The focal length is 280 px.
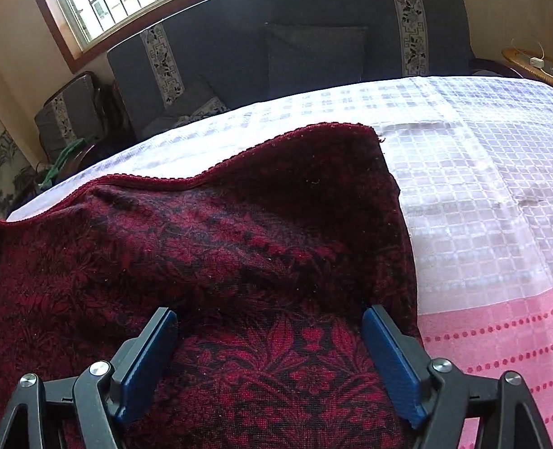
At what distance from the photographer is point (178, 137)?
356 millimetres

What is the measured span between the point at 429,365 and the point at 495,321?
3.25 inches

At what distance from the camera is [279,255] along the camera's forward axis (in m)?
0.12

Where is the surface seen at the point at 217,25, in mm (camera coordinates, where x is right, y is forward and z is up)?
(-219, 854, 771)

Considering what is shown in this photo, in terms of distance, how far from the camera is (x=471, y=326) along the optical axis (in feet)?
0.37

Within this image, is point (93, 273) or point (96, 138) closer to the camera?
point (93, 273)

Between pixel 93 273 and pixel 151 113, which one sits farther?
pixel 151 113

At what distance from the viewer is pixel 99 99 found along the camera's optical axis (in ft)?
3.62

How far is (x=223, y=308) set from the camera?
0.11 metres

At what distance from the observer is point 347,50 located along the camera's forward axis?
0.78 meters

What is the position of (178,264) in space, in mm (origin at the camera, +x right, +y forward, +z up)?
(-44, 118, -18)

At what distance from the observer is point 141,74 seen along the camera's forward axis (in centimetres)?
100.6

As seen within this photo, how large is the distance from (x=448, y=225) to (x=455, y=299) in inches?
2.09

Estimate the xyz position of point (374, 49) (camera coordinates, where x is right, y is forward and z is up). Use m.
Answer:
(0.362, 0.828, 0.645)

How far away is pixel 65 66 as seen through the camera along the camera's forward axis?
1.06 meters

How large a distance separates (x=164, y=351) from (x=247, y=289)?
4.3 centimetres

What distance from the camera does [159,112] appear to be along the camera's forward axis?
43.85 inches

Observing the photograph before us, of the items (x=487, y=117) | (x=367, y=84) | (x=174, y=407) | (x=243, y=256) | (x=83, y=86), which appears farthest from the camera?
(x=83, y=86)

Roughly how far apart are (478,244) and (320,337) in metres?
0.12

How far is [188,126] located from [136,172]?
4.09 inches

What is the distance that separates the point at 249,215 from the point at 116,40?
1509mm

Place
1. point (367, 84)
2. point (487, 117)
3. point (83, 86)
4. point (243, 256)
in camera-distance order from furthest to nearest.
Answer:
point (83, 86) > point (367, 84) > point (487, 117) > point (243, 256)

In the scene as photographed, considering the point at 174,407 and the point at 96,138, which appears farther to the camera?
the point at 96,138
